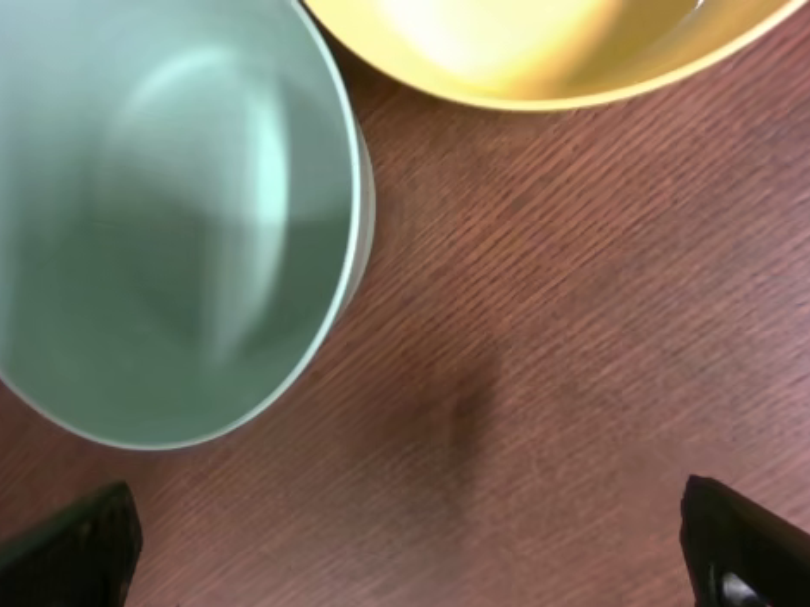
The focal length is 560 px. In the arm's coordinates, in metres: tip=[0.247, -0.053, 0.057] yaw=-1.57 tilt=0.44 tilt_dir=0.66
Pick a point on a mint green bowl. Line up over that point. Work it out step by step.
Mint green bowl: at (150, 195)
Spot straight below the gripper: (463, 411)
Offset right in the picture ≈ -0.100 m
Offset up in the picture ≈ 0.063 m
Picture right, in the arm's axes = (cos(yaw), sin(yaw)) = (cos(-1.57), sin(-1.57)) = (0.001, -1.000)
Picture up, in the arm's axes = (-sin(yaw), cos(yaw)) = (1.000, 0.001)
Move = offset right × picture right + offset up × picture up = -0.100 × (0.001, -1.000) + 0.063 × (1.000, 0.001) = (0.063, 0.100) m
Target = tip + move = (0.247, -0.053) + (0.063, 0.100) = (0.310, 0.047) m
Distance to move = √(0.063² + 0.100²) = 0.118 m
Lined up to begin with (within 0.02 m)? 0.118 ≥ 0.02, so no
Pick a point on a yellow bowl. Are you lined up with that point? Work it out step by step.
Yellow bowl: at (510, 54)
Spot straight below the gripper: (463, 411)
Offset right in the picture ≈ 0.012 m
Offset up in the picture ≈ 0.097 m
Picture right, in the arm's axes = (cos(yaw), sin(yaw)) = (cos(-1.57), sin(-1.57)) = (0.001, -1.000)
Picture up, in the arm's axes = (-sin(yaw), cos(yaw)) = (1.000, 0.001)
Move = offset right × picture right + offset up × picture up = 0.012 × (0.001, -1.000) + 0.097 × (1.000, 0.001) = (0.097, -0.012) m
Target = tip + move = (0.247, -0.053) + (0.097, -0.012) = (0.344, -0.065) m
Distance to move = √(0.097² + (-0.012)²) = 0.098 m
Lined up (within 0.02 m)? 0.098 ≥ 0.02, so no
